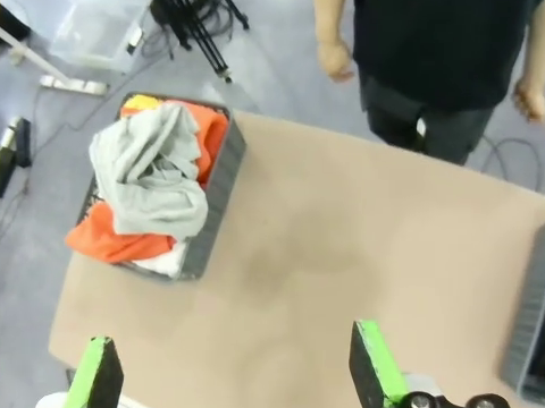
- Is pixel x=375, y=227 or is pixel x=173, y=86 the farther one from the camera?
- pixel x=173, y=86
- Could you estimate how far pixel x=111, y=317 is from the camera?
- around 74.6 cm
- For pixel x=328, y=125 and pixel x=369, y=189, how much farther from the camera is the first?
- around 96.4 cm
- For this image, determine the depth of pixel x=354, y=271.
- around 67.4 cm
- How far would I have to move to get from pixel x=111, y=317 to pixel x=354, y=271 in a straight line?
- around 46.9 cm
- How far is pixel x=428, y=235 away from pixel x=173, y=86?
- around 152.6 cm
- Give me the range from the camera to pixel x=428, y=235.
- around 66.2 cm
